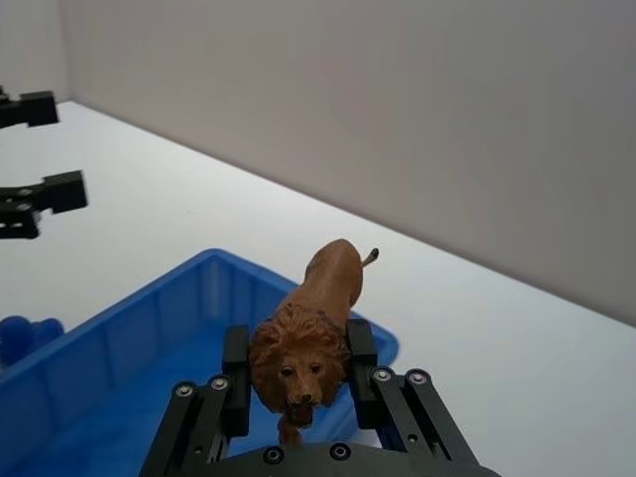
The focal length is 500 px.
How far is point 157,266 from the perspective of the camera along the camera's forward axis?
500 millimetres

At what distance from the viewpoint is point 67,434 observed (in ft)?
1.078

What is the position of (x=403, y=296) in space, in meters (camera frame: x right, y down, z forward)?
(0.083, 0.057, 0.499)

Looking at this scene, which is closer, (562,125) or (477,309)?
(562,125)

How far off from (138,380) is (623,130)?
0.448m

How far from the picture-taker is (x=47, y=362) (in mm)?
300

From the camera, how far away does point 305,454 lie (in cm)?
11.3

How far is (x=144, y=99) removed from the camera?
2.526 ft

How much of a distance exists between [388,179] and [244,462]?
50.0cm

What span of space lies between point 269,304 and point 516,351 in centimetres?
22.5

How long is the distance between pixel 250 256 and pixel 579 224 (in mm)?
324

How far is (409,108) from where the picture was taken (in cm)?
53.7

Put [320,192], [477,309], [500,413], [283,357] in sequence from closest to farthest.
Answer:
[283,357]
[500,413]
[477,309]
[320,192]

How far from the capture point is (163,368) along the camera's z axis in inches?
15.11

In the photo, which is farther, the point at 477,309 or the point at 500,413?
the point at 477,309

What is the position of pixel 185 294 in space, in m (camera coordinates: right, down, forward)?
(-0.105, 0.044, 0.391)

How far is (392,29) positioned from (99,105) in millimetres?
575

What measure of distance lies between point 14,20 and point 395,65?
63.0cm

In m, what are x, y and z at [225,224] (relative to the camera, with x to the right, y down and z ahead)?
(-0.108, -0.016, 0.577)

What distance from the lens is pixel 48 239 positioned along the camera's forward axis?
20.34 inches

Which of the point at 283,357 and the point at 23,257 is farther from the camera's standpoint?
the point at 23,257

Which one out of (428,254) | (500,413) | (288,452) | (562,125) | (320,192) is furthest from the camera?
(320,192)

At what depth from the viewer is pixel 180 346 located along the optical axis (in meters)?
0.404
